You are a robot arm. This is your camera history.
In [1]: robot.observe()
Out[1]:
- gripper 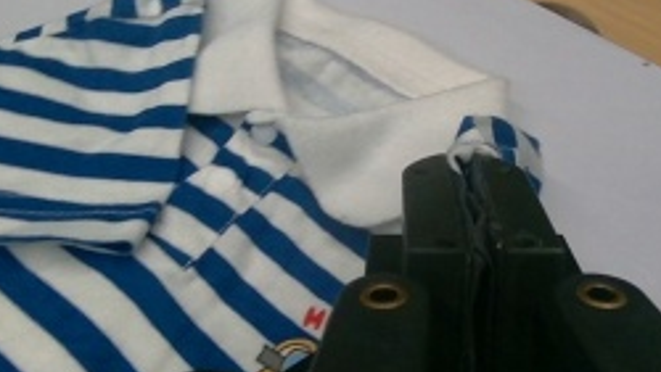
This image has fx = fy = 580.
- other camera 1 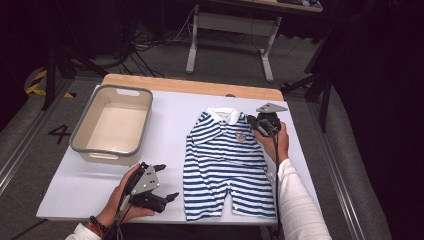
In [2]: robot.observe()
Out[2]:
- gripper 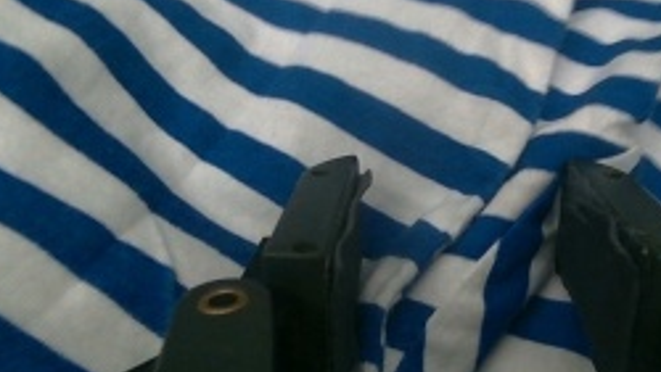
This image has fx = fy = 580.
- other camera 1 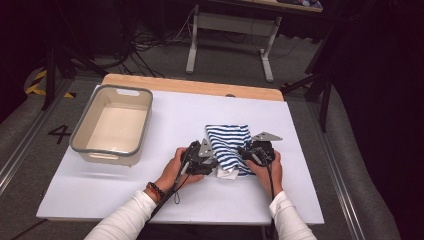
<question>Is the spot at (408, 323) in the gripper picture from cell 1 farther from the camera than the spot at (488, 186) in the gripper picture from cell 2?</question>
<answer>no</answer>
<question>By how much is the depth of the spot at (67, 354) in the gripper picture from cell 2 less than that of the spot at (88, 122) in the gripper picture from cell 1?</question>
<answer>4.3 inches</answer>
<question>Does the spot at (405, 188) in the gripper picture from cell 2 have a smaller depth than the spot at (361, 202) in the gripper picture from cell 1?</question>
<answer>yes</answer>
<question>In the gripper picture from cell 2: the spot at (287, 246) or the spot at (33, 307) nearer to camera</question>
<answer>the spot at (287, 246)</answer>
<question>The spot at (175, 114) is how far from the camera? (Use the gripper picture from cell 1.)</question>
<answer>7.9 inches</answer>
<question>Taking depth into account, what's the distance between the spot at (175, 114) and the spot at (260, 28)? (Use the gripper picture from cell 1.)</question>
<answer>1.9 inches</answer>
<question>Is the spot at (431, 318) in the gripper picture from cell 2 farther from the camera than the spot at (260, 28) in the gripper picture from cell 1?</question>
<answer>no</answer>
